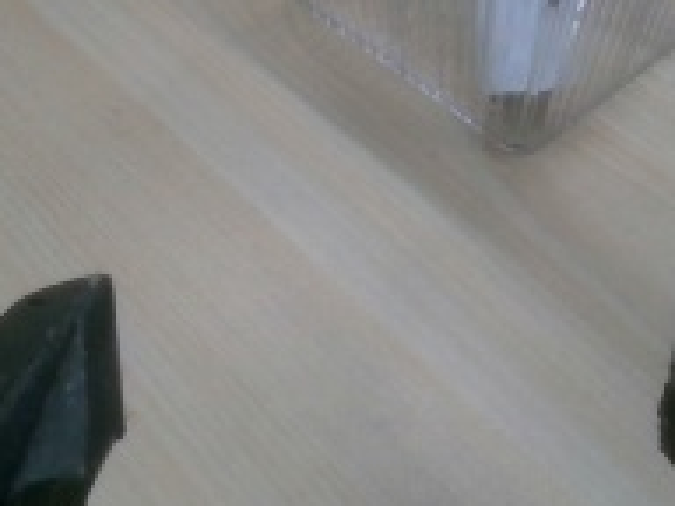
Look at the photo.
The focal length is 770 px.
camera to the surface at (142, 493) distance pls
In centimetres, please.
About 16.2 cm.

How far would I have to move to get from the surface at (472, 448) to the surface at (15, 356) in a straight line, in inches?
Close to 4.4 in.

